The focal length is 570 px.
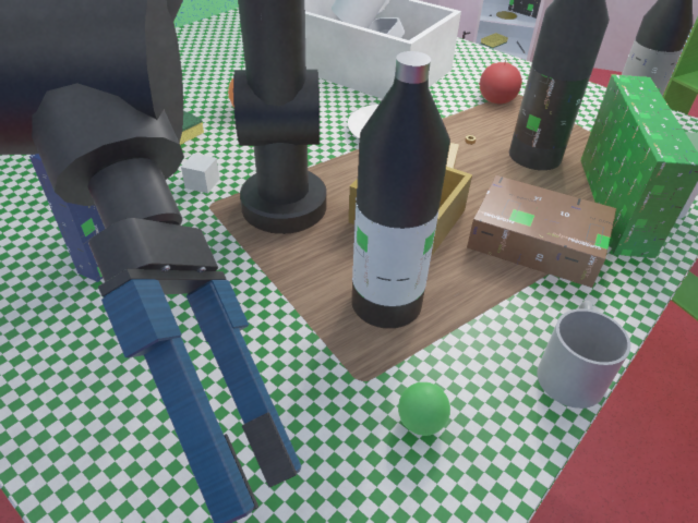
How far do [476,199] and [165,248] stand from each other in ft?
2.119

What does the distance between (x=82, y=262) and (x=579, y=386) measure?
1.938 ft

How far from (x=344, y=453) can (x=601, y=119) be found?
25.61 inches

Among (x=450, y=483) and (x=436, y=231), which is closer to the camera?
(x=450, y=483)

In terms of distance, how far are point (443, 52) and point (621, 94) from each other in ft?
1.360

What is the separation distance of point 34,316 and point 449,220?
538mm

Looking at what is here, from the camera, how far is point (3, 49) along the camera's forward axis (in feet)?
0.942

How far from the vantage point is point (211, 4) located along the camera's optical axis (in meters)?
1.361

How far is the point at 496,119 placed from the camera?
41.31 inches

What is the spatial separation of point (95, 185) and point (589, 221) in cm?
63.8

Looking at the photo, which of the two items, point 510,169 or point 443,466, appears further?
point 510,169

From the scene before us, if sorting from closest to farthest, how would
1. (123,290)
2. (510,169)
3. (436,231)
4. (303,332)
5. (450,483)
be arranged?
(123,290)
(450,483)
(303,332)
(436,231)
(510,169)

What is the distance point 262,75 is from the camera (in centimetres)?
64.9

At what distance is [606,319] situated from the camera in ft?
1.956

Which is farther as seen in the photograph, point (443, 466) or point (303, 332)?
point (303, 332)

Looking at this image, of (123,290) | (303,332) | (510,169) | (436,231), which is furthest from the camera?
(510,169)

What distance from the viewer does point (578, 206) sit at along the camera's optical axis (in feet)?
2.545

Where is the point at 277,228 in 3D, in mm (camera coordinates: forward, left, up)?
(782, 98, 46)

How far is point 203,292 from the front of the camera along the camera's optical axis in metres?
0.333

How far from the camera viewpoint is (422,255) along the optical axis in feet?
1.994

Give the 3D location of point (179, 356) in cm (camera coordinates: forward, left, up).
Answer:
(27.0, 8.1, -4.5)

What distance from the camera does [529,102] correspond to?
2.873 feet

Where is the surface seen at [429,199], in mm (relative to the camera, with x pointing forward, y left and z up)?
(554, -78, 60)
